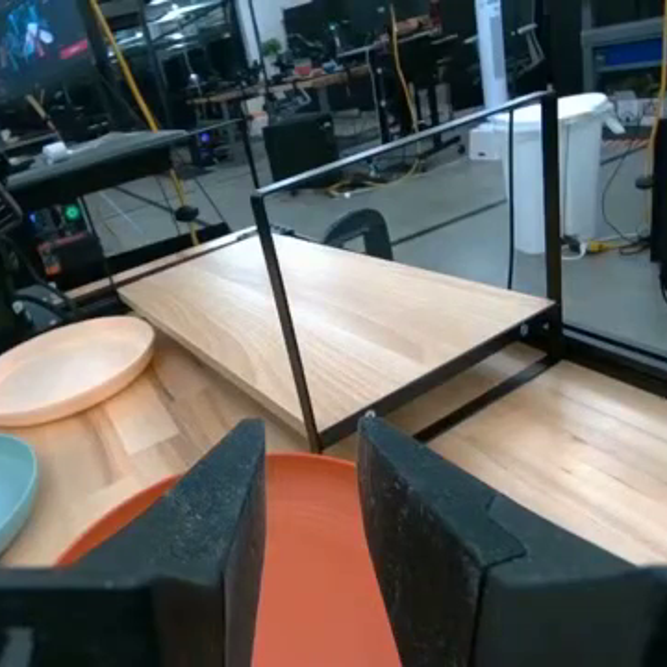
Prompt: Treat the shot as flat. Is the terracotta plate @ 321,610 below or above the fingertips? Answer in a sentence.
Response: The terracotta plate @ 321,610 appears below the fingertips in the shot.

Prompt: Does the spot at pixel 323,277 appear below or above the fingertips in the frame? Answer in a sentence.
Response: The spot at pixel 323,277 appears above the fingertips in the frame.

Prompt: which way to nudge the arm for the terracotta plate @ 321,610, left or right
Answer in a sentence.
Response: I'd say right.

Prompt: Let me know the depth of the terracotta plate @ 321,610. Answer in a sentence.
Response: The camera is 27.3 centimetres from the terracotta plate @ 321,610.

